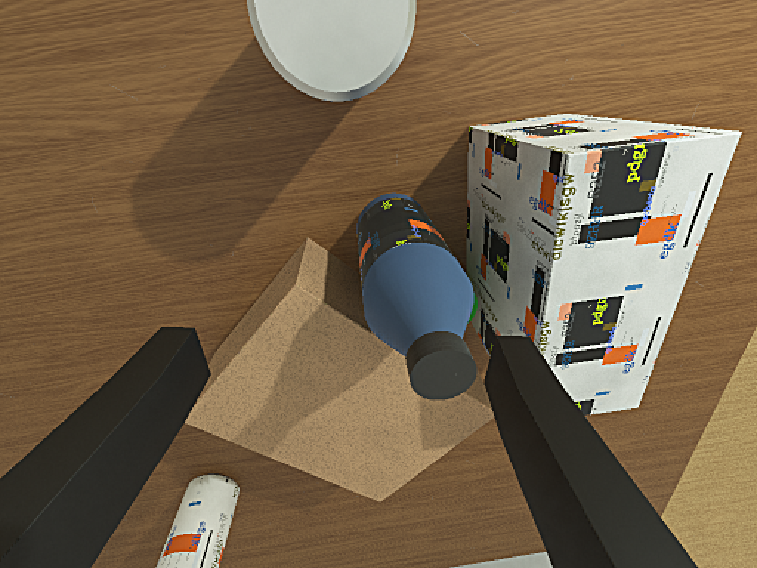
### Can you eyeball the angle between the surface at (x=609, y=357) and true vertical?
Approximately 90 deg.

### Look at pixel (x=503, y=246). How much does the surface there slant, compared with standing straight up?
Approximately 0 deg.

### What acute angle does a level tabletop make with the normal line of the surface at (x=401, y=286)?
Approximately 27 deg.

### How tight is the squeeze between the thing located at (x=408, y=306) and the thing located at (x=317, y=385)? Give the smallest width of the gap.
Approximately 2 cm.

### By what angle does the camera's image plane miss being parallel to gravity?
Approximately 61 deg.

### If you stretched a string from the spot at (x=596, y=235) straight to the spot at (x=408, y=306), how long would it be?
Approximately 10 cm.

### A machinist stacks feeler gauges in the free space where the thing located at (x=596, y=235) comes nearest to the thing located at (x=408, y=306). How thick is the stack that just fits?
Approximately 4 cm.

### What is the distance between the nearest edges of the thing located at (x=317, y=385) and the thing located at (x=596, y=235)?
Approximately 3 cm.

